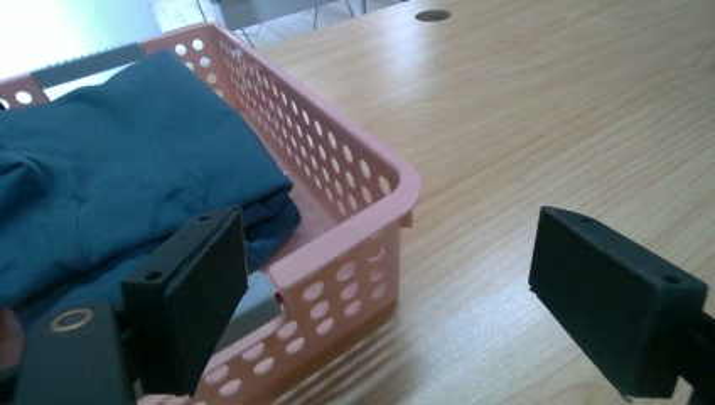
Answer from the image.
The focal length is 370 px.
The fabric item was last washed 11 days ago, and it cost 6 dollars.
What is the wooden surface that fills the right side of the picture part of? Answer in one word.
table
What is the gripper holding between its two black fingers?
Nothing, it's open
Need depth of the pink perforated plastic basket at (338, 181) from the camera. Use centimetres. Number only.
20.4
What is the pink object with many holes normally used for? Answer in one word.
storage
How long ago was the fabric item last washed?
11 days ago
